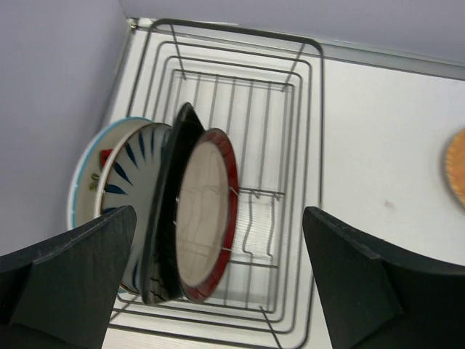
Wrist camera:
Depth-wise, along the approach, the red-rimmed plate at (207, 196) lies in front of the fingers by 12.5 cm.
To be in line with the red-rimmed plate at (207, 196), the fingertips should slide 2.3 cm to the left.
